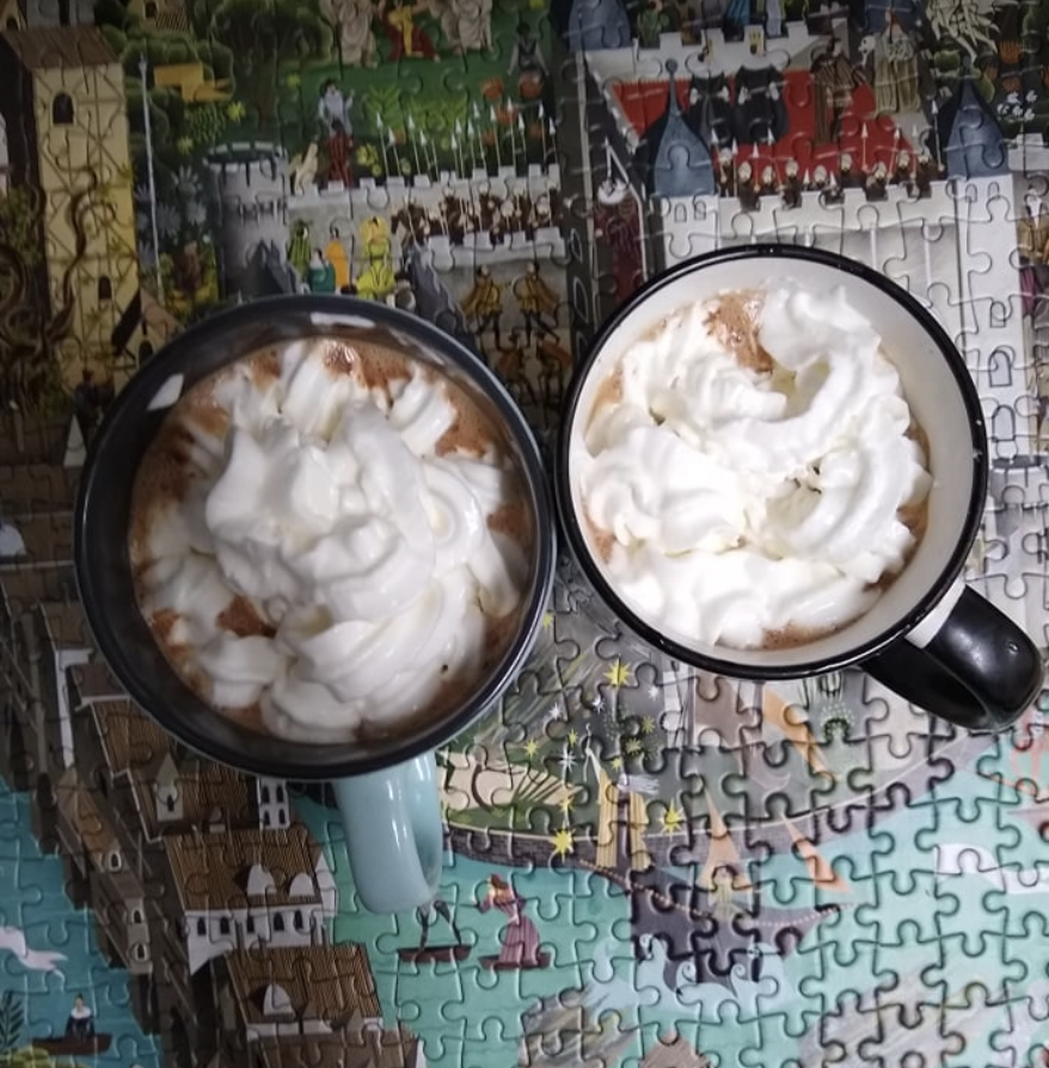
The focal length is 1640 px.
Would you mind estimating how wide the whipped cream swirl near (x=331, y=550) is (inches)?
Roughly 3.1 in

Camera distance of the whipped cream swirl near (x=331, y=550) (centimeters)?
Roughly 30.9 cm

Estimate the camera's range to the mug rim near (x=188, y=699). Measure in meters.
Roughly 0.329 m

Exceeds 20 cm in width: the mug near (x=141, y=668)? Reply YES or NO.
NO

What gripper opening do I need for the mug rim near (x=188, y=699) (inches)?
Roughly 3.7 in

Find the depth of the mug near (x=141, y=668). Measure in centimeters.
Roughly 32.4 cm

